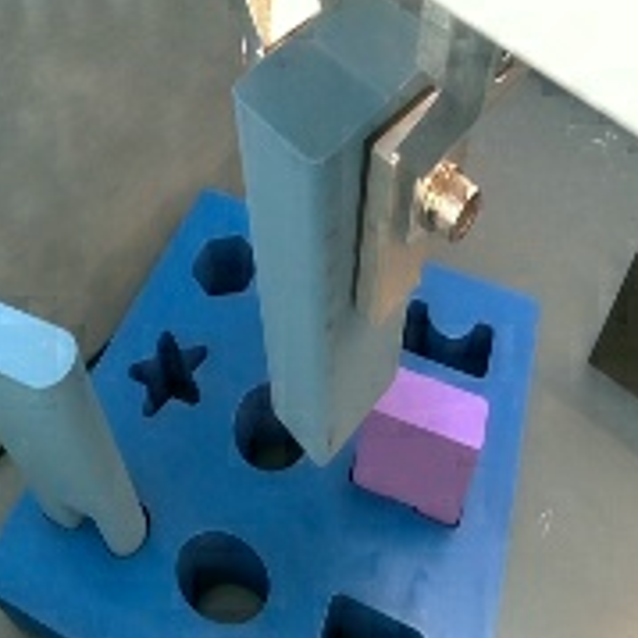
the point at (525, 629) depth estimate (inches) = 11
the point at (219, 440) distance from the point at (19, 607) (inches) = 4
camera range to the point at (87, 568) (inches) = 10
d(the point at (525, 629), the point at (58, 319)) (inches) = 12
more distant of the point at (19, 37) / the point at (19, 607) = point at (19, 37)
the point at (543, 354) distance from lens (inches) = 15
